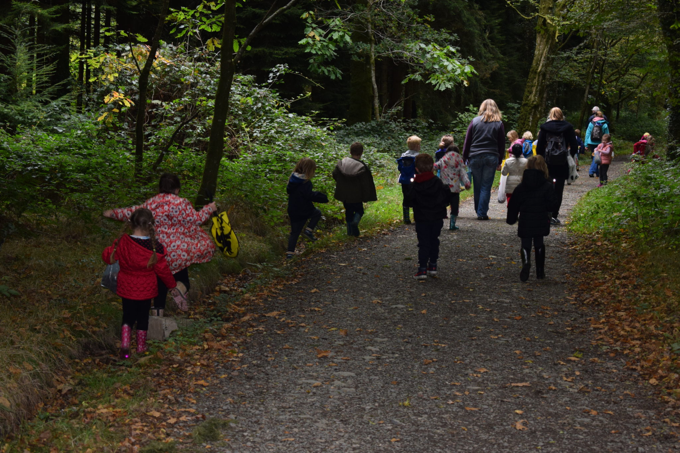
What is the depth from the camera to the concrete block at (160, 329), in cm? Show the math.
Edge pixels: (148, 328), (177, 328)
Physical span across the view ~ 30.7 cm
Span in pixels = 177 - 148 = 29 px
Focal length ~ 580 px
Distance from the camera = focal length * physical span / span in pixels = 580 * 30.7 / 29 = 614.0 cm
